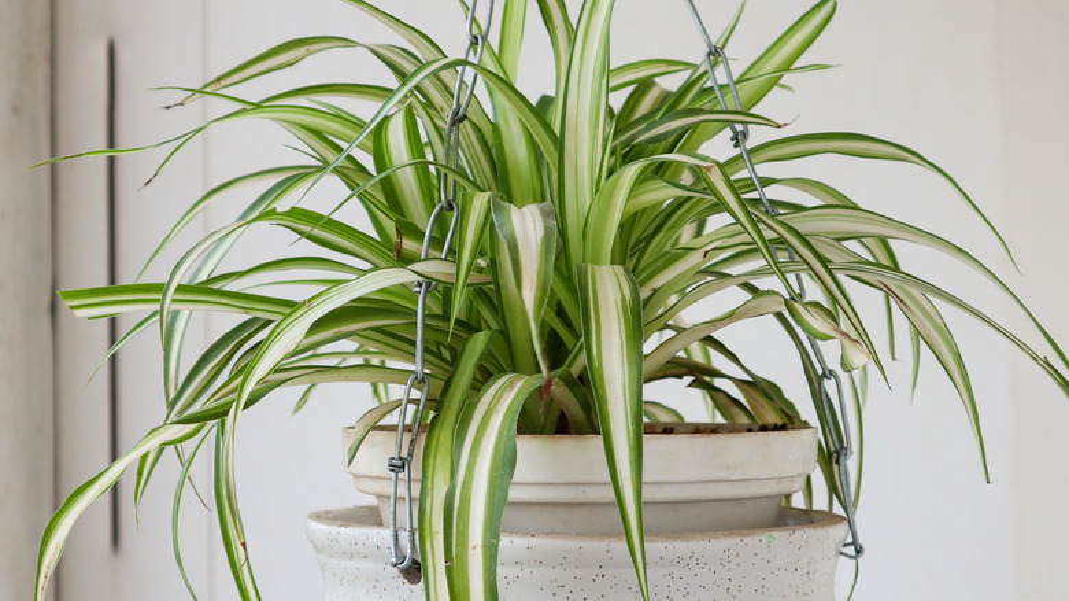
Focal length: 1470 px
(1) which of the spider plant leaf at (x=861, y=151) and the white ceramic pot at (x=670, y=482) does the camera see from farther away
a: the white ceramic pot
b: the spider plant leaf
Solution: b
(2) I'm wondering how far the white ceramic pot at (x=670, y=482) is from the spider plant leaf at (x=861, y=151).
a: 6.8 inches
b: 4.3 inches
c: 1.8 inches
d: 2.8 inches
Solution: a
(3) What is the true length of the white ceramic pot at (x=670, y=482), not its size in pixels?
a: 2.9 inches
b: 1.4 inches
c: 6.3 inches
d: 0.6 inches
Solution: c
